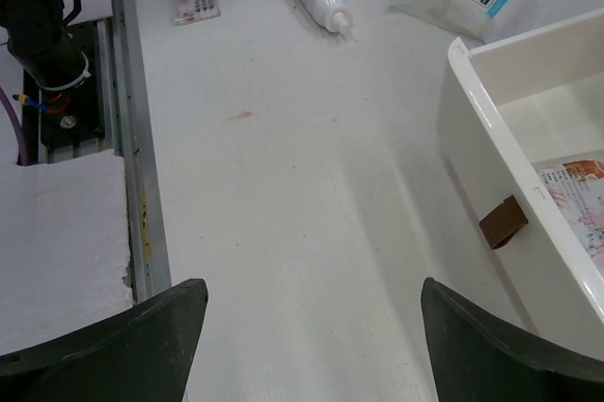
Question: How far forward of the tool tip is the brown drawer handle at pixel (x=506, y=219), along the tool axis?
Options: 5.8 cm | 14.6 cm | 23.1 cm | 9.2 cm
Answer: 9.2 cm

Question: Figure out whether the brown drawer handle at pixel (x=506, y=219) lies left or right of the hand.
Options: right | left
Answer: right

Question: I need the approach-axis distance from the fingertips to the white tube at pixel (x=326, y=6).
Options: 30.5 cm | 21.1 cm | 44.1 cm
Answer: 44.1 cm

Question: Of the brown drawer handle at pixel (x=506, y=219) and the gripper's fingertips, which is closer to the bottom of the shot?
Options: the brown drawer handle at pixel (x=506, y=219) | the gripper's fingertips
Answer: the gripper's fingertips

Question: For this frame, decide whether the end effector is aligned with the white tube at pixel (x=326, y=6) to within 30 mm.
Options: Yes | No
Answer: No

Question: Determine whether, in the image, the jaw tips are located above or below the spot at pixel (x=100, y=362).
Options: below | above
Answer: above

